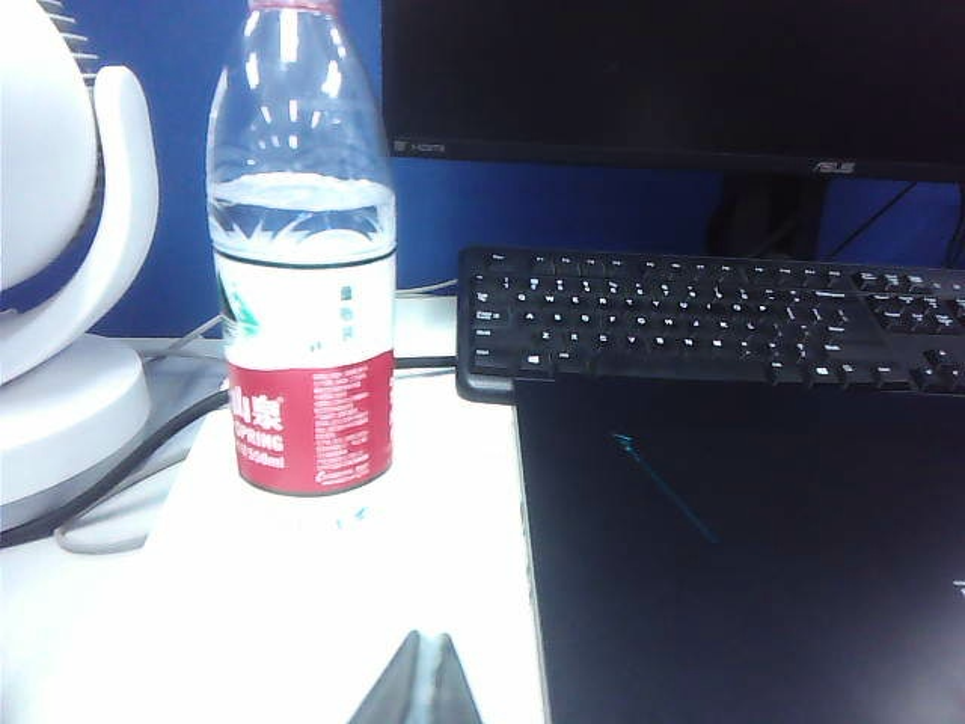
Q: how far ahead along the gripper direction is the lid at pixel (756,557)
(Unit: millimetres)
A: 129 millimetres.
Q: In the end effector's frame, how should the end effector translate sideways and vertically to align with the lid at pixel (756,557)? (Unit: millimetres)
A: Right: 107 millimetres, then down: 111 millimetres.
